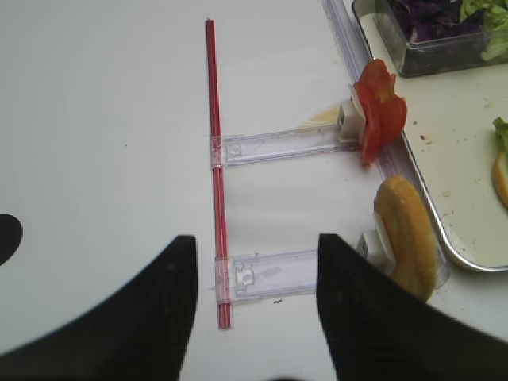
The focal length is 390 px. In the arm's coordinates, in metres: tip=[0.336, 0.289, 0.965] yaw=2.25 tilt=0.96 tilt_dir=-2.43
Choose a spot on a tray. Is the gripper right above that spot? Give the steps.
Tray: pixel (452, 171)
Spot straight below the gripper: (268, 362)
Offset right in the picture ~ 0.179 m
Offset up in the picture ~ 0.159 m
Picture right, in the arm's axes = (cos(yaw), sin(yaw)) = (cos(2.25), sin(2.25)) = (-0.628, 0.778)
Picture up, in the arm's axes = (-sin(yaw), cos(yaw)) = (-0.778, -0.628)
Move = offset right * picture right + offset up * picture up = 0.179 * (-0.628, 0.778) + 0.159 * (-0.778, -0.628) = (-0.236, 0.039) m
Goal = tip + move = (0.336, 0.289) + (-0.236, 0.039) = (0.100, 0.328) m
Distance to move = sqrt((-0.236)**2 + 0.039**2) = 0.239 m
Lined up (within 0.02 m)? 0.239 >= 0.02, so no
